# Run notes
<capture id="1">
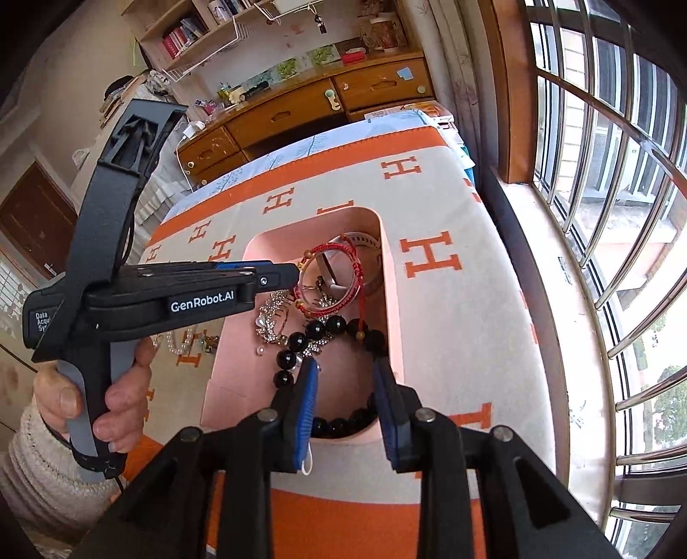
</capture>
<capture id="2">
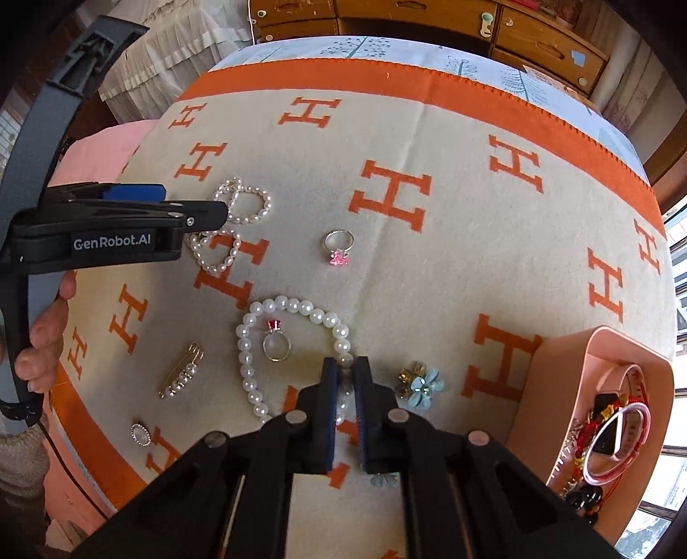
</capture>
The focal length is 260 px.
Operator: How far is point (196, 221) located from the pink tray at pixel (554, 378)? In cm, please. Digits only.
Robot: 20
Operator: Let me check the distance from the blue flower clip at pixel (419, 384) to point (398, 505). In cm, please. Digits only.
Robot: 7
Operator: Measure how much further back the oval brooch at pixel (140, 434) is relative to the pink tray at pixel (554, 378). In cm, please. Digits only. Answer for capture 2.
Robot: 4
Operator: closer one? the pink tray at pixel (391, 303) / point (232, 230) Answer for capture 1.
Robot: pink tray at pixel (391, 303)
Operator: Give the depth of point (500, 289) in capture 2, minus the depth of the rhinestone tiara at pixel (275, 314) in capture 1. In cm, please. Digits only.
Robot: -9
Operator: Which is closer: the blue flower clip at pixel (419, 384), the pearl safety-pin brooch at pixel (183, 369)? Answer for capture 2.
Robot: blue flower clip
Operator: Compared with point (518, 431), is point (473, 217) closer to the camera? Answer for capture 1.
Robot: no
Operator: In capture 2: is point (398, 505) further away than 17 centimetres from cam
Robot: no
